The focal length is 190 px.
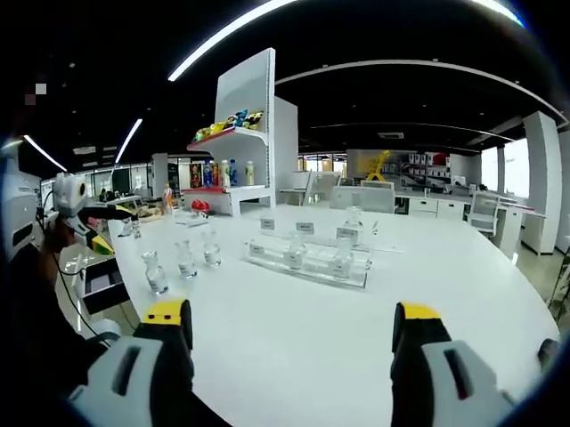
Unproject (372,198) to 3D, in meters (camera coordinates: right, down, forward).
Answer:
(0.542, -0.107, 1.187)

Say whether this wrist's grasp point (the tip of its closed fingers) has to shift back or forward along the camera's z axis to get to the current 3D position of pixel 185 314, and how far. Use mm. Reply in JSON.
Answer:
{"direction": "back", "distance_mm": 44}

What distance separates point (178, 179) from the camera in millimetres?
6763

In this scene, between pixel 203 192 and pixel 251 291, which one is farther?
pixel 203 192

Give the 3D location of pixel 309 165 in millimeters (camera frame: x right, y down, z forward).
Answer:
(539, -1539, 5788)

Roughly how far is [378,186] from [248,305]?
2.219 meters

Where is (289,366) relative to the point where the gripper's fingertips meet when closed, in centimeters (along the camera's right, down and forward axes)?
(-1.6, 14.2, 5.6)

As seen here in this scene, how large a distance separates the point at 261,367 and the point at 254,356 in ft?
0.077

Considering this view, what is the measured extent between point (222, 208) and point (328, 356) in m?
1.062

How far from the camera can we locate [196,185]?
1.402 meters

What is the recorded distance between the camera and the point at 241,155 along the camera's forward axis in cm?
136.5

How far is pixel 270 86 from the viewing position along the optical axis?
46.26 inches

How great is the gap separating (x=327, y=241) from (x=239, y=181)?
1158mm

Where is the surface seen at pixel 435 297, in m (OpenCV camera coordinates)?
(0.296, 0.173, 0.278)

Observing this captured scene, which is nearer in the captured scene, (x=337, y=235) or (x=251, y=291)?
(x=251, y=291)

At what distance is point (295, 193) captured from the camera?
3.021 m

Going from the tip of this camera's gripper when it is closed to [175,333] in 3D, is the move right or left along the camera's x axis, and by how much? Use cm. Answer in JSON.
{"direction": "left", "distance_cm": 6.7}

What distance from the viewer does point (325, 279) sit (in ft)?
1.314

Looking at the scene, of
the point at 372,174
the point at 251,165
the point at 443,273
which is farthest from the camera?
the point at 372,174

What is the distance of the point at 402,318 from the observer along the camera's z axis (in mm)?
76

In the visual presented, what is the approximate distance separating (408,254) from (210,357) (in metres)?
0.569

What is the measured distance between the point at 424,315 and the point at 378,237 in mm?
662

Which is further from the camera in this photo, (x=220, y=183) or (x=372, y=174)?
(x=372, y=174)

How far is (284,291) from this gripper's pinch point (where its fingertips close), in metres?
0.262

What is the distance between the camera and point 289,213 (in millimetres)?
1143

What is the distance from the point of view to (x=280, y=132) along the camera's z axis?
3.244m

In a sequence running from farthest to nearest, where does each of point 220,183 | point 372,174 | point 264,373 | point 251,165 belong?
point 372,174 → point 251,165 → point 220,183 → point 264,373
